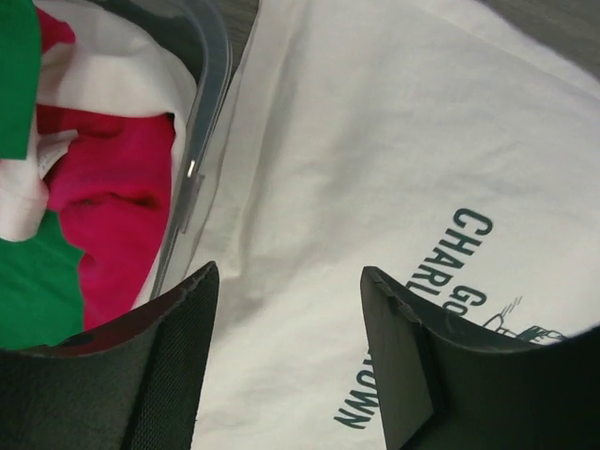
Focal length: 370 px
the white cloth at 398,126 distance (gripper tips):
0.18 metres
